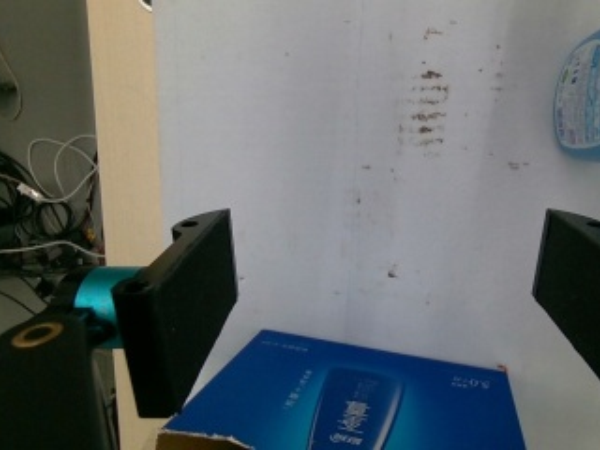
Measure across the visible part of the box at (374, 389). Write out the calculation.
True size ≈ 25.6 cm
Edges: (203, 389), (509, 389)
Size in pixels = 509 - 203 = 306 px
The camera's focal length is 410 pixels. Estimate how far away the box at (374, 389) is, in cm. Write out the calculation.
Distance = focal length · true size / size in pixels = 410 · 25.6 / 306 = 34.3 cm
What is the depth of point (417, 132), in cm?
35.3
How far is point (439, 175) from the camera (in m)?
0.357
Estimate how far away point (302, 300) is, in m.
0.411
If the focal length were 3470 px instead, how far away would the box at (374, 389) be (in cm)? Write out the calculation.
Distance = focal length · true size / size in pixels = 3470 · 25.6 / 306 = 290.3 cm
